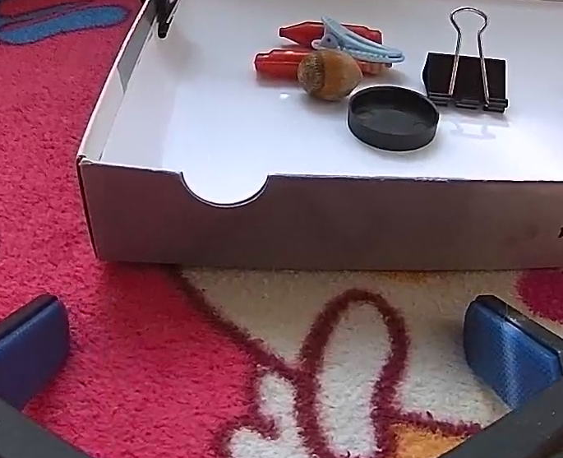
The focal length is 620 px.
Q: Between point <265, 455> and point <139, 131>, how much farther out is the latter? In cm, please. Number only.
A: 6.3
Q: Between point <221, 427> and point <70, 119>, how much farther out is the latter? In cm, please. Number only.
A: 8.8
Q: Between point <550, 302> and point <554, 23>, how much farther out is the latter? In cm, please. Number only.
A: 14.4
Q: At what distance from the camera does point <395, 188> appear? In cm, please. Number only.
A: 14.8
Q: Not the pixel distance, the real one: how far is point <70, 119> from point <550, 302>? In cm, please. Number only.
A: 17.9
